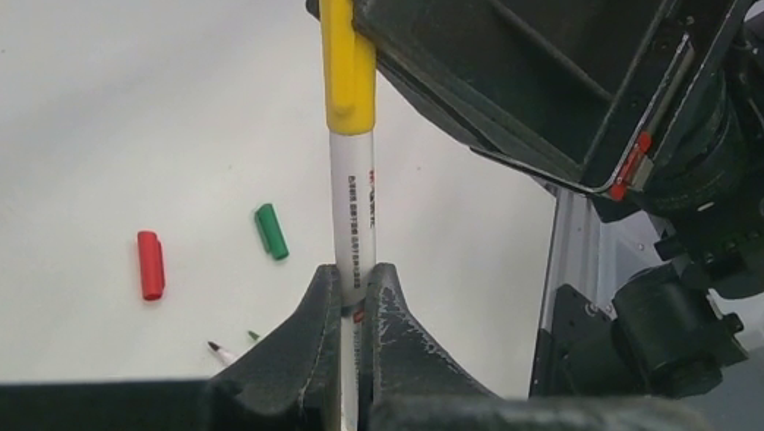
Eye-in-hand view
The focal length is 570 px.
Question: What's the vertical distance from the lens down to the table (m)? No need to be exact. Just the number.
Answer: 0.31

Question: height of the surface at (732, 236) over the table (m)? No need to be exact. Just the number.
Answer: 0.23

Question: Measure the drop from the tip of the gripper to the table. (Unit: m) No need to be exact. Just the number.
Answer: 0.20

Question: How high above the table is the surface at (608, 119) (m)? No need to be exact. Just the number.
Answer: 0.26

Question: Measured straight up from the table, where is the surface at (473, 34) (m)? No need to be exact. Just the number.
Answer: 0.27

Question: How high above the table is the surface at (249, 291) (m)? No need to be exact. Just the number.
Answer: 0.00

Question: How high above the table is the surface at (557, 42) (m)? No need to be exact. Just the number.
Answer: 0.27

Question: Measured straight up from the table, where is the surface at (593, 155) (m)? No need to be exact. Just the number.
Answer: 0.26

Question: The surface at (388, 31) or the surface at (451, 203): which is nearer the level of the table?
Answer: surface at (451, 203)

